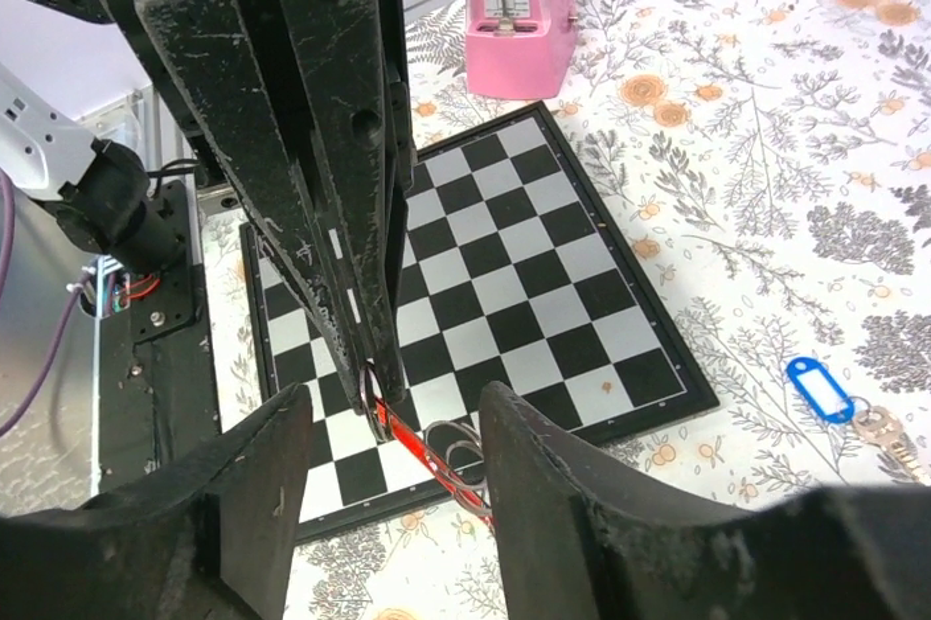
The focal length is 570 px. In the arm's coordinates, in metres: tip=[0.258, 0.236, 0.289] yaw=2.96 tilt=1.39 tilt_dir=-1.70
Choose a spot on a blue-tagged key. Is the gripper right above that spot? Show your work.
Blue-tagged key: pixel (823, 393)
Going straight down, the gripper lands at: (515, 543)
Gap right in the image ≈ 0.210 m
Gap up in the image ≈ 0.082 m
Image right, in the arm's axes = (cos(yaw), sin(yaw)) = (cos(2.96), sin(2.96)) = (-0.984, 0.181)
Image up, in the arm's axes = (-sin(yaw), cos(yaw)) = (-0.181, -0.984)
Move = gap right × image right + gap up × image up = 0.210 × (-0.984, 0.181) + 0.082 × (-0.181, -0.984) = (-0.221, -0.043) m
New position = tip + move = (0.258, 0.236) + (-0.221, -0.043) = (0.037, 0.193) m
Distance to move = √((-0.221)² + (-0.043)²) = 0.225 m
Lined up (within 0.02 m)? 0.225 ≥ 0.02, so no
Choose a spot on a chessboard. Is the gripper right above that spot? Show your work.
Chessboard: pixel (530, 311)
Going straight down, the gripper lands at: (515, 543)
Gap right in the image ≈ 0.031 m
Gap up in the image ≈ 0.164 m
Image right, in the arm's axes = (cos(yaw), sin(yaw)) = (cos(2.96), sin(2.96)) = (-0.984, 0.181)
Image up, in the arm's axes = (-sin(yaw), cos(yaw)) = (-0.181, -0.984)
Move = gap right × image right + gap up × image up = 0.031 × (-0.984, 0.181) + 0.164 × (-0.181, -0.984) = (-0.060, -0.156) m
New position = tip + move = (0.258, 0.236) + (-0.060, -0.156) = (0.198, 0.080) m
Distance to move = √((-0.060)² + (-0.156)²) = 0.167 m
Lined up (within 0.02 m)? 0.167 ≥ 0.02, so no
